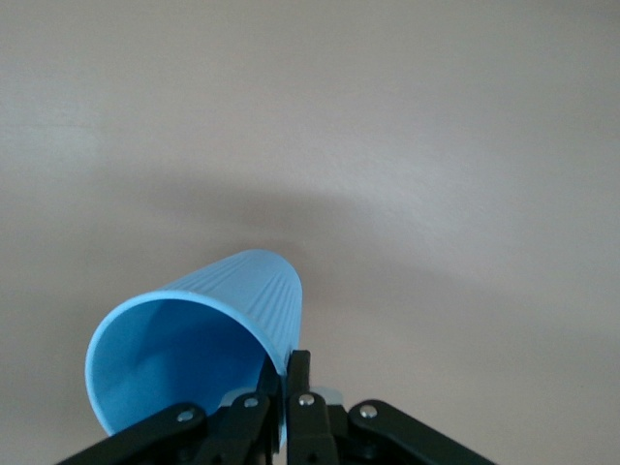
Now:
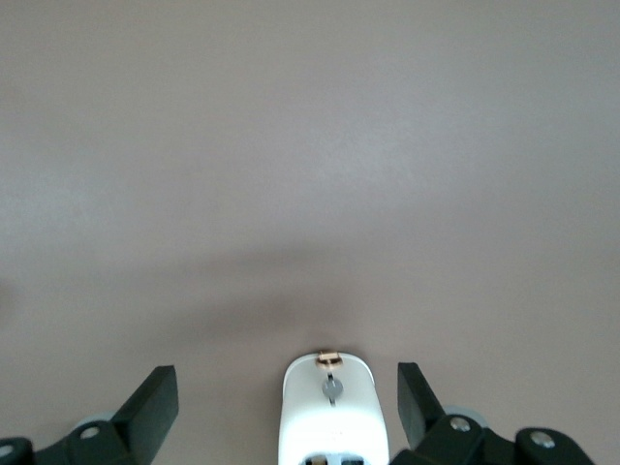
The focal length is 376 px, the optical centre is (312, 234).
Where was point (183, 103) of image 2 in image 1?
[108, 129]
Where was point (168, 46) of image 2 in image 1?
[111, 40]
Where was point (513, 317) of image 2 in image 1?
out of view
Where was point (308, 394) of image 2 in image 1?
out of view
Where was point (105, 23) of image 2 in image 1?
out of view
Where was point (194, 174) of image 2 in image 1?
[93, 234]
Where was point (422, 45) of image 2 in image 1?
[480, 168]
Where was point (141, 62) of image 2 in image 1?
[67, 50]
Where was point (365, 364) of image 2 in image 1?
out of view
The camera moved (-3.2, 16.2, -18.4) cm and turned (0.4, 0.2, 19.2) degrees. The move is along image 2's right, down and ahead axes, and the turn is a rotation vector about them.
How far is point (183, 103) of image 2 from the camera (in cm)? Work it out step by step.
In image 1: (108, 129)
Lens distortion: small
Without the rotation = (108, 129) rotated by (-0.4, -0.2, -19.2) degrees = (84, 205)
Parallax in y = 205 − 103 = 102 px
Pixels from centre = 205 − 234 = -29 px
Depth = (focal length × move down − pixels from centre × move ahead) ÷ parallax = (376 × 16.2 − (-29) × (-18.4)) ÷ 102 = (6091.2 − 533.6) ÷ 102 = 5557.6 ÷ 102 = 54.5 cm
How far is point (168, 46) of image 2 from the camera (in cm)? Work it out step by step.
In image 1: (111, 40)
Lens distortion: small
Without the rotation = (111, 40) rotated by (-0.4, -0.2, -19.2) degrees = (58, 120)
Parallax in x = 58 − 168 = -110 px
Pixels from centre = 58 − 312 = -254 px
Depth = (focal length × move right − pixels from centre × move ahead) ÷ parallax = (376 × (-3.2) − (-254) × (-18.4)) ÷ (-110) = (-1203.2 − 4673.6) ÷ (-110) = -5876.8 ÷ (-110) = 53.4 cm
